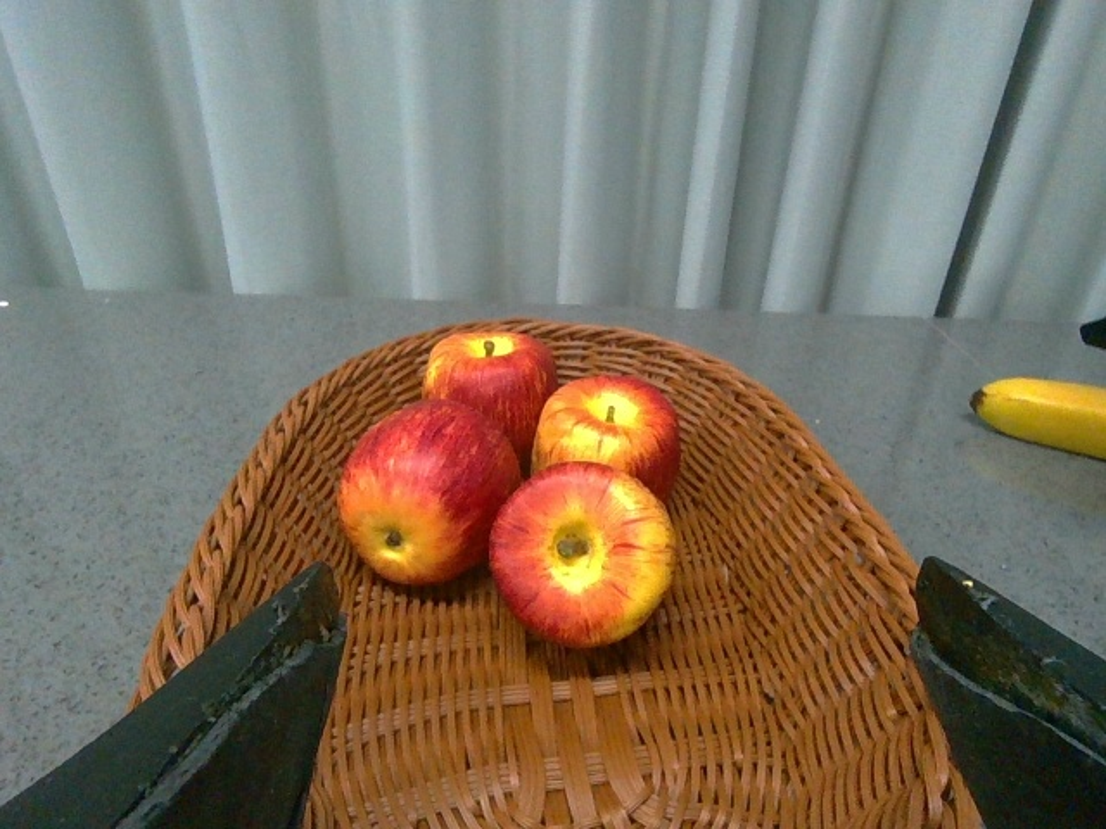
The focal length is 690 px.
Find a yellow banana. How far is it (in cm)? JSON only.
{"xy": [1049, 413], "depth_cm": 42.2}
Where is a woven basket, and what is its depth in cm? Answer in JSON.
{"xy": [762, 703], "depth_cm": 24.6}
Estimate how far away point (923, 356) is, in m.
0.56
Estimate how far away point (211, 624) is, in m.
0.20
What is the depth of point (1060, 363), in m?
0.56
